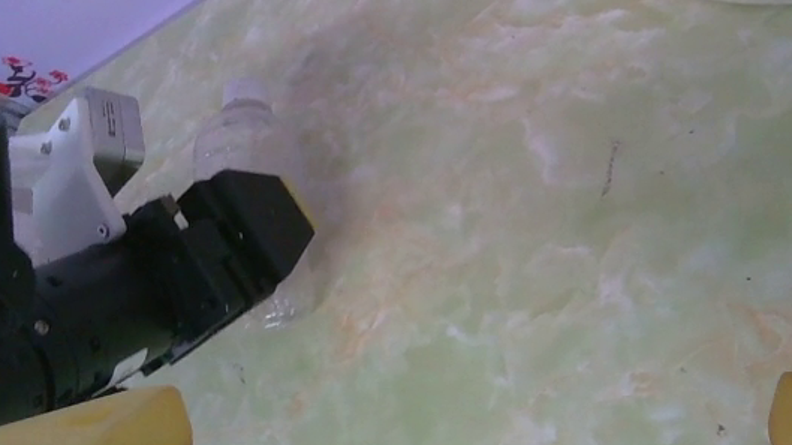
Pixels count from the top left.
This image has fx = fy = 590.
**What's the sideways correction so the jaws line up with the bottle near (244,138)?**
Left by 13.4 centimetres.

**Hey, is the cap near (244,89) within 16 centimetres of your fingertips right now?**
No.

**The bottle near (244,138): how far in front of the fingers, along the direction the hand points?**
Around 25.5 centimetres.

